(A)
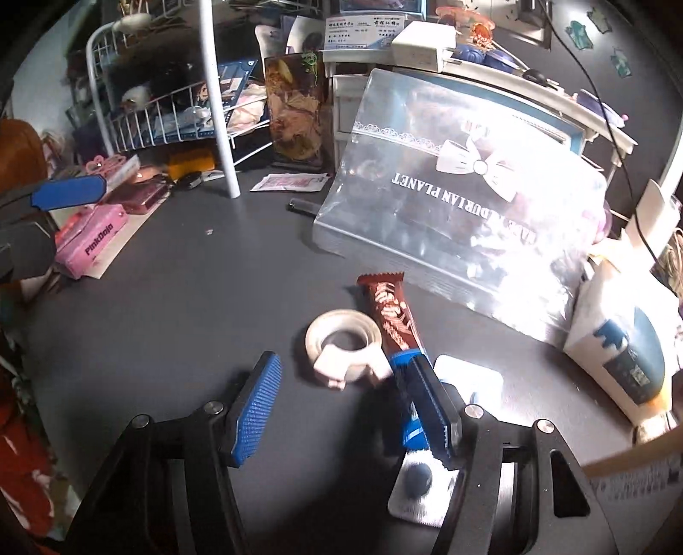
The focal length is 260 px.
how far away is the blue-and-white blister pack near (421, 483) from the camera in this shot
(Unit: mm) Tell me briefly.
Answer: It's roughly 95 millimeters from the lens.
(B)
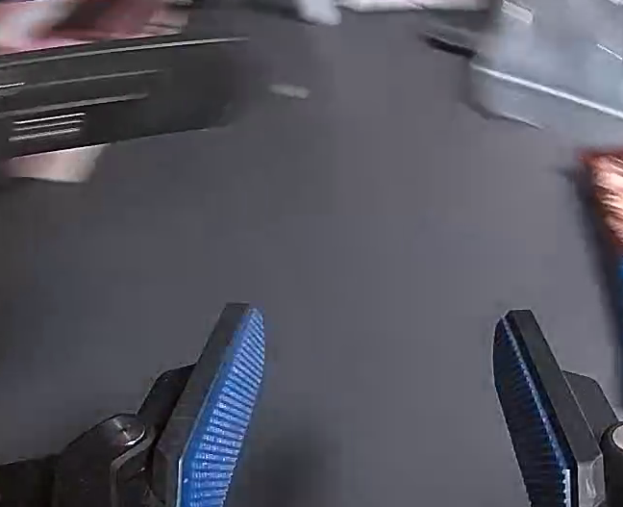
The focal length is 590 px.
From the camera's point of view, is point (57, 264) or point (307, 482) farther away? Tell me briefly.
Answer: Point (57, 264) is deeper.
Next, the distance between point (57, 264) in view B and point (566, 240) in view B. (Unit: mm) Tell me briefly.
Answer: It comes to 258 millimeters.
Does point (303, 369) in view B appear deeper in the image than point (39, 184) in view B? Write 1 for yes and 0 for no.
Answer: 0
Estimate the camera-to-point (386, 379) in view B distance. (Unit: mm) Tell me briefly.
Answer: The camera is 221 millimeters from point (386, 379) in view B.
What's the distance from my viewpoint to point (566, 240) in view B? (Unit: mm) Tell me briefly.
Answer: Estimated at 228 millimeters.
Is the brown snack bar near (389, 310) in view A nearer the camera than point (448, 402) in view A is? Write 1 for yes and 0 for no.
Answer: 0
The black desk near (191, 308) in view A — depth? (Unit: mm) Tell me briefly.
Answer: It's 171 millimeters away.
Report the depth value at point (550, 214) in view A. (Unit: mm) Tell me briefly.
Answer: It's 151 millimeters away.
